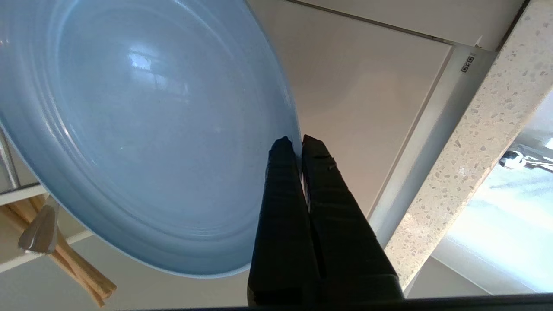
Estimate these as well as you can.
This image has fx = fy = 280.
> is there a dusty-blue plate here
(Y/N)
Y.
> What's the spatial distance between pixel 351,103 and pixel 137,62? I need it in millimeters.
Around 201 mm.
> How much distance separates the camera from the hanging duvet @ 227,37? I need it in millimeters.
The camera can't see the hanging duvet from here.
